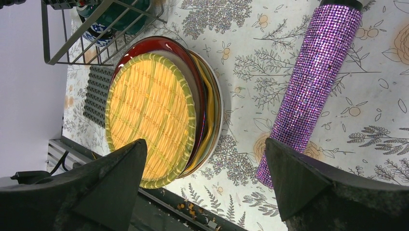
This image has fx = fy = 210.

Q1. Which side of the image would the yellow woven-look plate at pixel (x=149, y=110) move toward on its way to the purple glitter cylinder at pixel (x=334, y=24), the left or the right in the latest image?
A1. right

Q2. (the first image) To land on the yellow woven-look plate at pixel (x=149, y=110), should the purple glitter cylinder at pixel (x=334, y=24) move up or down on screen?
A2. down

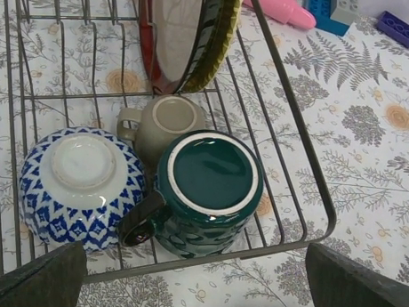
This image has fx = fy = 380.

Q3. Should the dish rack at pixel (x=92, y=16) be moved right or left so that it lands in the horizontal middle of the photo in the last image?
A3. right

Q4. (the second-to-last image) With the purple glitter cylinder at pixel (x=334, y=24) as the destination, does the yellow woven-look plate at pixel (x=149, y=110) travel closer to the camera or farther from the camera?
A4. closer

